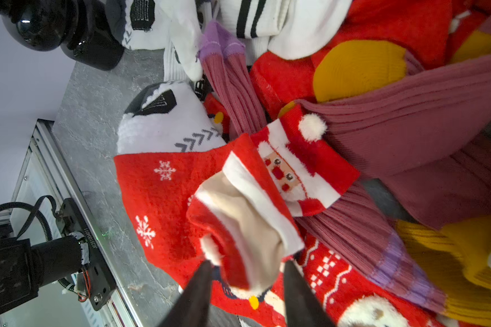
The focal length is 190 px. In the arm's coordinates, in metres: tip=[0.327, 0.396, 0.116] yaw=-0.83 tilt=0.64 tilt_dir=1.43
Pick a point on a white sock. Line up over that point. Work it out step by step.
White sock: pixel (314, 19)
Where the gripper would land: (246, 273)
Gap right in the image ≈ 0.027 m
Gap up in the image ≈ 0.147 m
Image right, in the arm's axes = (cos(yaw), sin(yaw)) = (cos(-0.83), sin(-0.83)) = (0.675, -0.738)
Image up, in the arm's axes = (-sin(yaw), cos(yaw)) = (0.738, 0.675)
Move = gap right × image right + gap up × image up = 0.027 × (0.675, -0.738) + 0.147 × (0.738, 0.675) = (0.127, 0.079) m
Target = tip + move = (0.327, 0.396) + (0.127, 0.079) = (0.454, 0.475) m
Distance to move = √(0.127² + 0.079²) = 0.150 m
Lined up before the move (within 0.02 m)? 0.150 ≥ 0.02, so no
